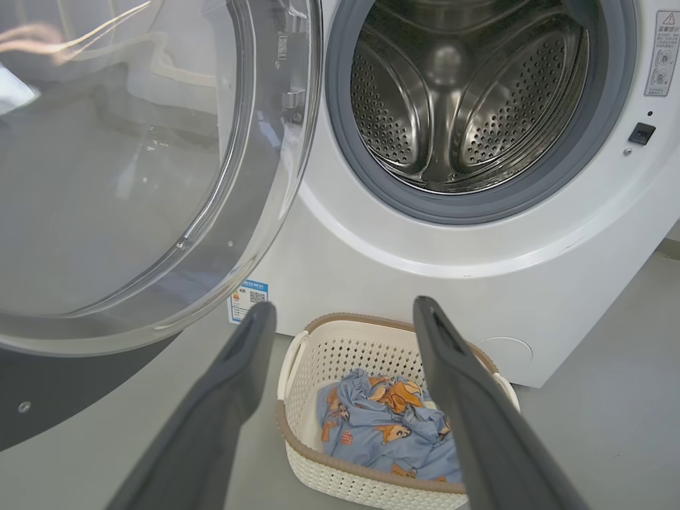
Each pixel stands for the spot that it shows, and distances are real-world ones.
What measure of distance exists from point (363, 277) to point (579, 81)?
350 millimetres

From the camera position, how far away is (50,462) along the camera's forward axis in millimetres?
432

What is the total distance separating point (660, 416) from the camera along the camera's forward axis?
0.59 meters

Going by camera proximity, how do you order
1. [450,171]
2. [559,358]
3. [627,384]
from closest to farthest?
[450,171] → [559,358] → [627,384]

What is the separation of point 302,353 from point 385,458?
0.16 metres

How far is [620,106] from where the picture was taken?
1.111 feet

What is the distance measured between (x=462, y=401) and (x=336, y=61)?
0.37 meters

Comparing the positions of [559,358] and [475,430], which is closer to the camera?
[475,430]

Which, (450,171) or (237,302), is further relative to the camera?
(237,302)

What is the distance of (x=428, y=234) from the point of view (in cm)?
46.7

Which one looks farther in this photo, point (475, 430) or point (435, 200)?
point (435, 200)

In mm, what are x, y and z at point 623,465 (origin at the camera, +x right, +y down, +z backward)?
(440, 328, -514)

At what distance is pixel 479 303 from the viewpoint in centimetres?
50.0

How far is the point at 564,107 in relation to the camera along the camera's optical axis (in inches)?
14.75

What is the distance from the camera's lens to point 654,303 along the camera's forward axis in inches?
34.70

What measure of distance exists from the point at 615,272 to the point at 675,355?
528 mm

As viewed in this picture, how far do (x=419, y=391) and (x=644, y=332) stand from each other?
0.67 meters

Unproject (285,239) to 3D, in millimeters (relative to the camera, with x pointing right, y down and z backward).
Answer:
(-76, -21, -485)

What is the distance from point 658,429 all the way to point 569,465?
232mm

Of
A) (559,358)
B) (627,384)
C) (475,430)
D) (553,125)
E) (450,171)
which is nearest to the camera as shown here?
(475,430)

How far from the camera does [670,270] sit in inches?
40.87

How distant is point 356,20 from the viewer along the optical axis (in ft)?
1.09

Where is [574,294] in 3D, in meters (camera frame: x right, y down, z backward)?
(0.321, 0.054, -0.463)
